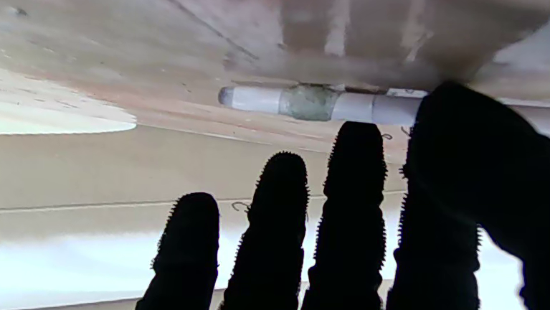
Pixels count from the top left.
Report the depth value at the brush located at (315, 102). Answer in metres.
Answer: 0.116 meters
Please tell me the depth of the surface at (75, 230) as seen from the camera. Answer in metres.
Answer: 0.344 meters
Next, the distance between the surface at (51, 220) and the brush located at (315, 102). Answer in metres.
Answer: 0.301 meters
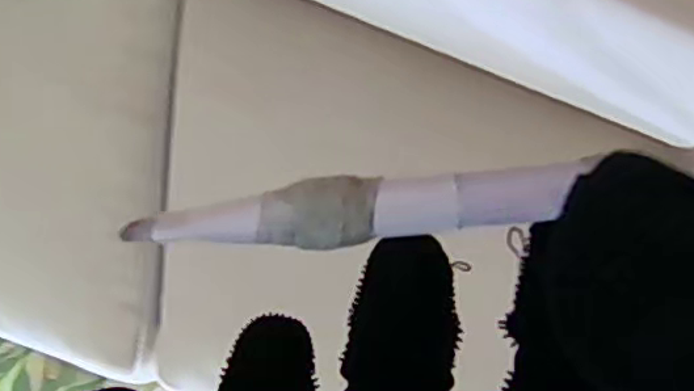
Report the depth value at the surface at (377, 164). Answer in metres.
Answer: 0.379 meters
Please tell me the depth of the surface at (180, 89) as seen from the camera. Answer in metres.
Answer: 0.378 meters
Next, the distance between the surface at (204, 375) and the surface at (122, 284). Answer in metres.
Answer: 0.063 meters
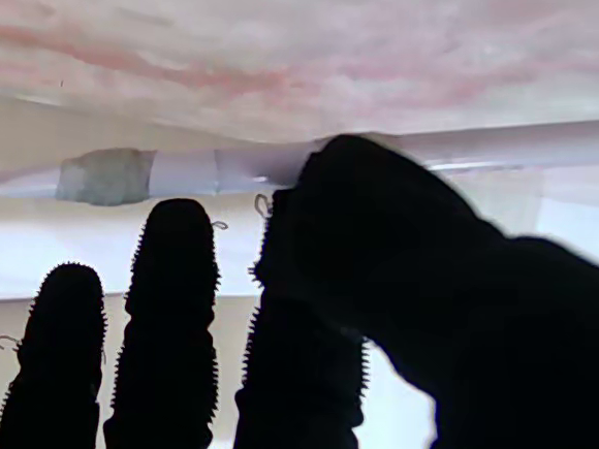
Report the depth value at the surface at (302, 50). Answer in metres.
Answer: 0.267 meters
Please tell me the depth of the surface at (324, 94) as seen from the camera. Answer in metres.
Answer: 0.338 meters
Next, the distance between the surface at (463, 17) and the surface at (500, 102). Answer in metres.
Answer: 0.115 meters
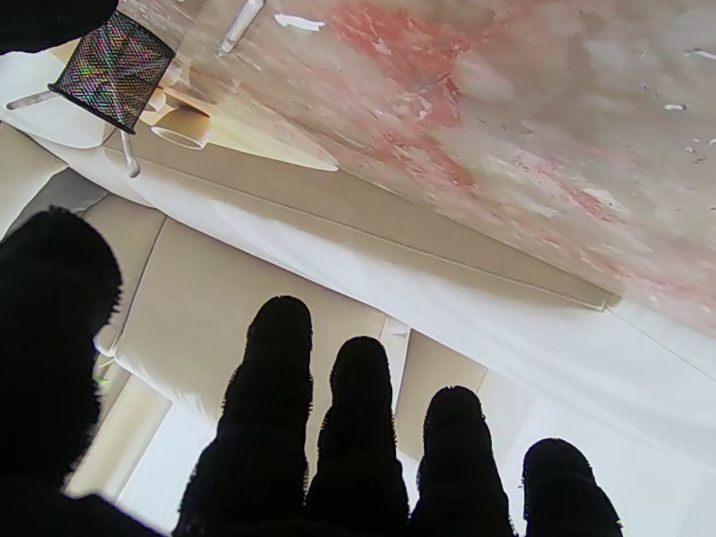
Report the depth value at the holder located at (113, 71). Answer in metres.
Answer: 0.483 meters
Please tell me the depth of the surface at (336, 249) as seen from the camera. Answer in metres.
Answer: 0.607 meters
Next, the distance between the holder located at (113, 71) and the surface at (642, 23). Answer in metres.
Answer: 0.491 meters
